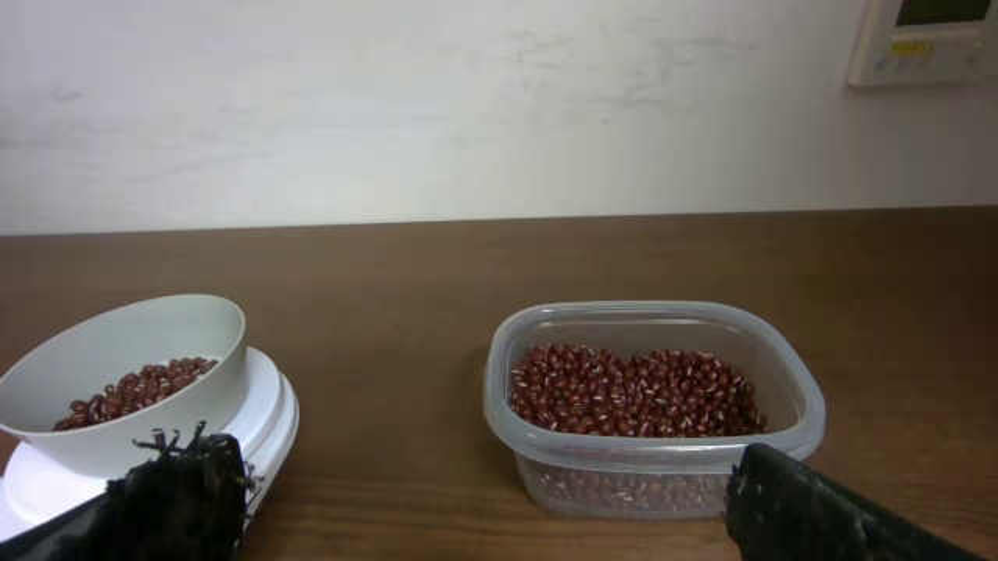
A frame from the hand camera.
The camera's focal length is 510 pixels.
In the image seen by the wrist camera, must the arm shift upward or downward to aim at the bowl seen at [594, 476]?
Answer:
down
What planar nudge makes the fingers point straight at the scale seen at [47, 490]?
Answer:
left: 23.1 cm, then down: 13.5 cm
How far must the arm move sideways so the gripper is aligned with the bowl seen at [594, 476]?
Answer:
right: 4.6 cm
